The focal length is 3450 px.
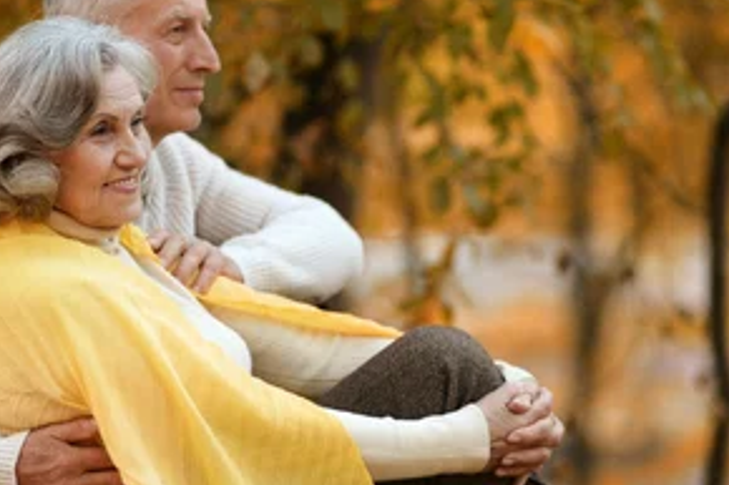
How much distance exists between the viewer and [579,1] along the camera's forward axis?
1004 centimetres

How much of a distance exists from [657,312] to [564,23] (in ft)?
7.04

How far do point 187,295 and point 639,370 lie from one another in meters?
31.1

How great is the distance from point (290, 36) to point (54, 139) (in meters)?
4.71

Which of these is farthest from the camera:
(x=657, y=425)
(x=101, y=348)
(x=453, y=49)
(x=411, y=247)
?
(x=657, y=425)

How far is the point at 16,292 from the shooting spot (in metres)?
5.61

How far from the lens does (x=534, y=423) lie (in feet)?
20.1

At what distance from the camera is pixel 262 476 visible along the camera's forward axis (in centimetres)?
575

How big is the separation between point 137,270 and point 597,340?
21.7m

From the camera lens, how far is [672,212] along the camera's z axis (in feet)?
94.8

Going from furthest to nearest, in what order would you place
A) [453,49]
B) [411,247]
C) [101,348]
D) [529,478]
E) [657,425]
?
1. [657,425]
2. [411,247]
3. [453,49]
4. [529,478]
5. [101,348]

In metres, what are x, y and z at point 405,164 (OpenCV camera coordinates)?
(0.16, -0.30, 13.09)

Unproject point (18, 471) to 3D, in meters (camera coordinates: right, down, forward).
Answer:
(-0.57, 0.38, 5.70)

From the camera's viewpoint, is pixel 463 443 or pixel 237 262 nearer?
pixel 463 443

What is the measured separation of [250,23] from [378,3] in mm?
412

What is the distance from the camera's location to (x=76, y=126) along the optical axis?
18.6 ft

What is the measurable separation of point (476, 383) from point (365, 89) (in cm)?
566

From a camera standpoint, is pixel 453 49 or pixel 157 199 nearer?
pixel 157 199

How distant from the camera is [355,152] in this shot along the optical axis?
38.8 ft

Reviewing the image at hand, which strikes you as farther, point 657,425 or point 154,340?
point 657,425

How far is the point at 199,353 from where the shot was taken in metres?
5.69

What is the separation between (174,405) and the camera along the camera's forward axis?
220 inches

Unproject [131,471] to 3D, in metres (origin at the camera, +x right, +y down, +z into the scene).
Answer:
(-0.37, 0.36, 5.48)
